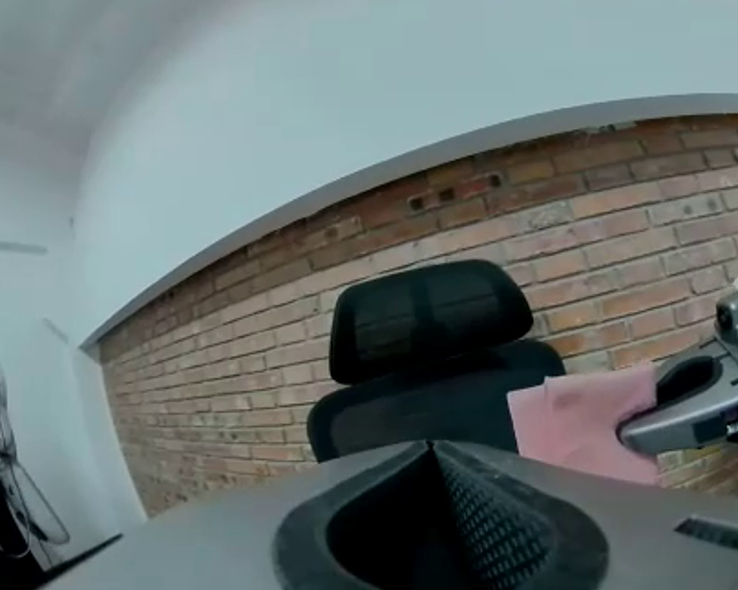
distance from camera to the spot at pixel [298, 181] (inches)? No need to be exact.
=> Looks like 26in.
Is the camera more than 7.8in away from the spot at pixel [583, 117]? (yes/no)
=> yes
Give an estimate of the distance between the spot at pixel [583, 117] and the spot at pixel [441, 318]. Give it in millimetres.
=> Looks like 531mm.
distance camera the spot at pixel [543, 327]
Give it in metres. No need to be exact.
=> Somewhere near 0.53m.
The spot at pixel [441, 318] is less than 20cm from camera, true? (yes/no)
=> no
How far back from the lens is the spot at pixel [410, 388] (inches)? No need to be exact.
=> Maybe 21in.
